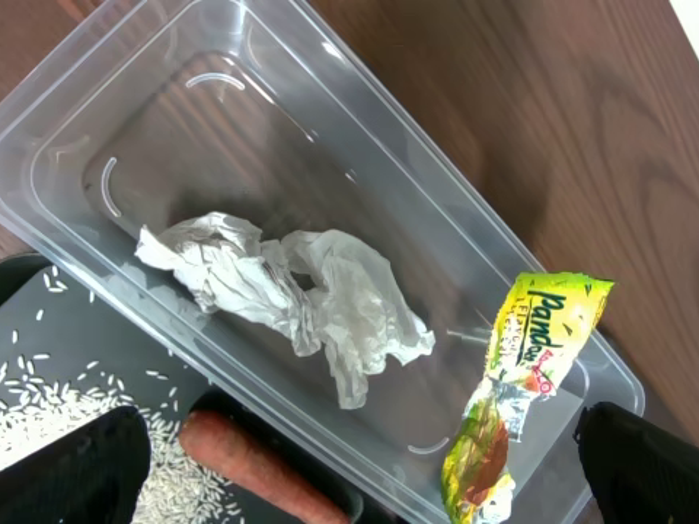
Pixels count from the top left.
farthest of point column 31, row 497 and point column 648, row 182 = point column 648, row 182
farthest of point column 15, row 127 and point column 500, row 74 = point column 500, row 74
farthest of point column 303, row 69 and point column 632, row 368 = point column 632, row 368
